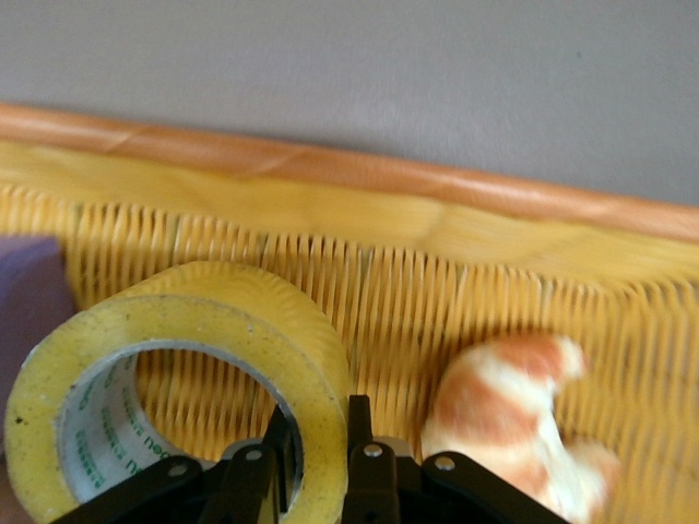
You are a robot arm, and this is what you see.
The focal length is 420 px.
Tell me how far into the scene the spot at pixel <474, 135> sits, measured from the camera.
18.7 centimeters

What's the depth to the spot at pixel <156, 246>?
19.1 centimeters

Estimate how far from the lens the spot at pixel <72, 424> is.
12.4 centimeters

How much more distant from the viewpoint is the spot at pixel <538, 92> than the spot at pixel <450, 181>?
6.1 centimeters

